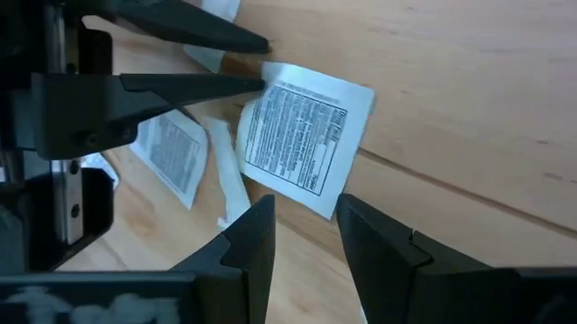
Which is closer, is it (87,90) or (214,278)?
(214,278)

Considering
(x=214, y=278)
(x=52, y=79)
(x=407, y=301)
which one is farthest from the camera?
(x=52, y=79)

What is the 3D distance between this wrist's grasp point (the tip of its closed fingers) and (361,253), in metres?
0.02

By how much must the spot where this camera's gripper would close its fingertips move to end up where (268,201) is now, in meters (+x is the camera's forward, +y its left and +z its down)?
(-0.008, 0.017, -0.005)

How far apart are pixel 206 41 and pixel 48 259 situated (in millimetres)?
122

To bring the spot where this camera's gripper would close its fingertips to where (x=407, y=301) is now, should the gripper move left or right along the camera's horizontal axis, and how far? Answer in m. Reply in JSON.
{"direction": "right", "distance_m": 0.017}

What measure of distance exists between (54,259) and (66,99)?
3.34 inches

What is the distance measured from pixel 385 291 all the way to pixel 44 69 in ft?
0.43

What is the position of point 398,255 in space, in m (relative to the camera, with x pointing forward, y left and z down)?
(0.070, -0.026, 0.022)

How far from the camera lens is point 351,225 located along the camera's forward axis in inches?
3.96

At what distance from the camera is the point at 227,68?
0.466ft

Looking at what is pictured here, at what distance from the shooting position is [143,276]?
0.04 m

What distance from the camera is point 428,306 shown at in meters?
0.06

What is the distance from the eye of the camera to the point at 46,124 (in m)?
0.10

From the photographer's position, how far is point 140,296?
0.04m

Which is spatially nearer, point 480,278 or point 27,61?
point 480,278

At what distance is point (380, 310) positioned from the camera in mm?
80

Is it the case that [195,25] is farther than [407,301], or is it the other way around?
[195,25]

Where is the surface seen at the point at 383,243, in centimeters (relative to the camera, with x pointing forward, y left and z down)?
(7.7, -2.5, 2.2)

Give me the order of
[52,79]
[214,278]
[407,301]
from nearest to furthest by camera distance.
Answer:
[214,278], [407,301], [52,79]

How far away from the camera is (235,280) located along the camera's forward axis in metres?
0.05

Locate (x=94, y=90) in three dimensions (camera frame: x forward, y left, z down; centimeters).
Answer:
(9.6, 6.3, -2.3)

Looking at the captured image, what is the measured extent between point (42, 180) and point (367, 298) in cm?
14.0

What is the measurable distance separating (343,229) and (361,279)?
22 millimetres

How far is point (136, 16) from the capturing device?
3.71 inches

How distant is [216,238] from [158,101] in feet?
0.19
